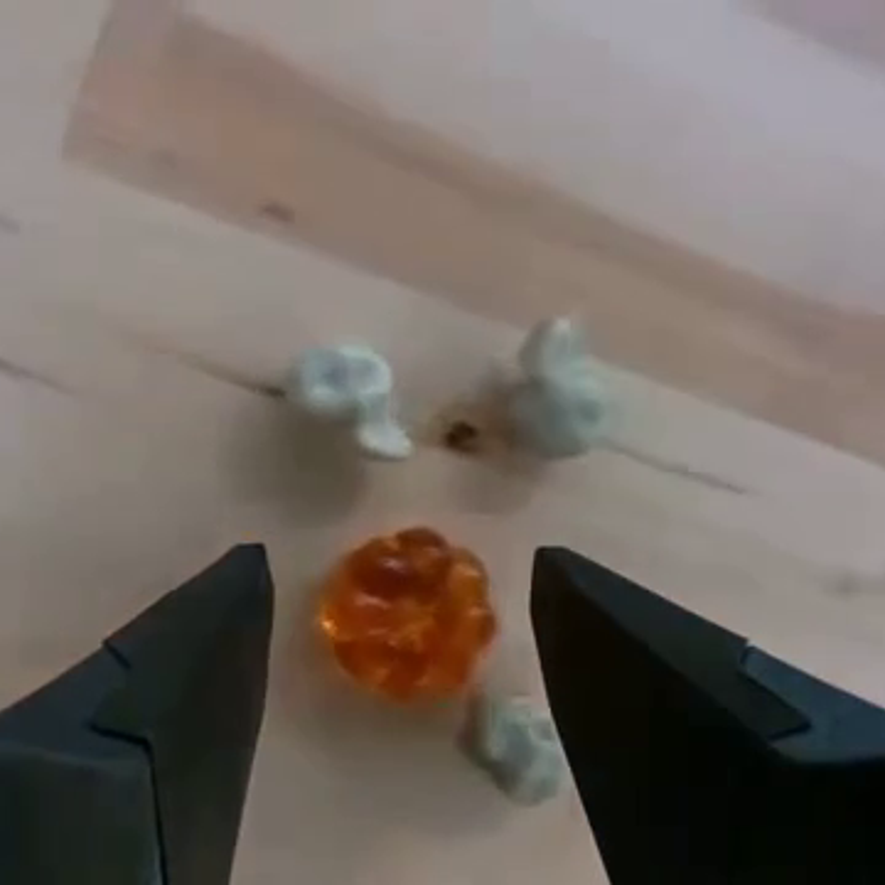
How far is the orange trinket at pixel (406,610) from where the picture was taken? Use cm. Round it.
10 cm
